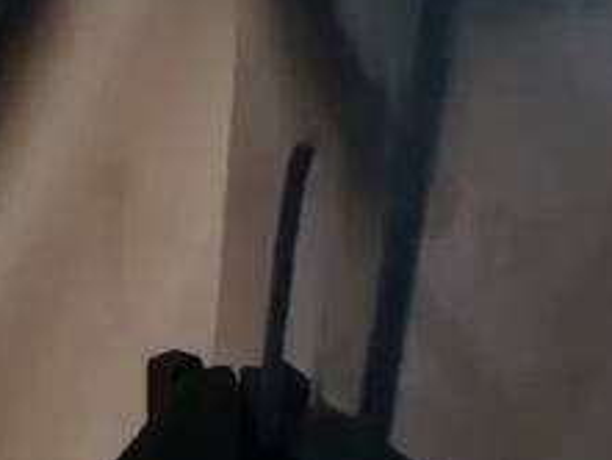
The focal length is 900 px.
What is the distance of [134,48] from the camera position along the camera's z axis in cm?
35.7

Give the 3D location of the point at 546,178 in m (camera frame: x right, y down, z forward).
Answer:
(0.058, -0.012, 0.231)

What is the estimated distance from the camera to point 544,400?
0.742 feet

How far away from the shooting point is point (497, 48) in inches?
9.12

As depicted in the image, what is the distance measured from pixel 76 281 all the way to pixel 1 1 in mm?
123

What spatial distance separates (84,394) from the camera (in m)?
0.335

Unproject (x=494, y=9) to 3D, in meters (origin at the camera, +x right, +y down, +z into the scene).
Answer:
(0.045, -0.054, 0.233)

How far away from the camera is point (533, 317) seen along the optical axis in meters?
0.228

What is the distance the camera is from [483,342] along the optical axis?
225 millimetres

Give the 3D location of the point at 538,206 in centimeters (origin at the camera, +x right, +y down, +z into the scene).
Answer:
(5.5, -0.6, 23.0)

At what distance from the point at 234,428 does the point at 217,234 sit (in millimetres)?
260

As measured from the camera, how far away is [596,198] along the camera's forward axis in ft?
0.764

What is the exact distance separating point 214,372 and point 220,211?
9.70 inches

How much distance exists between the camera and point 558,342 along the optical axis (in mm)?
228

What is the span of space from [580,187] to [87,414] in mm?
199

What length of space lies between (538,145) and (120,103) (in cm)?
18.1

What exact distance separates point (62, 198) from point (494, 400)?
197mm

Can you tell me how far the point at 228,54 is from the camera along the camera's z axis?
35.3cm
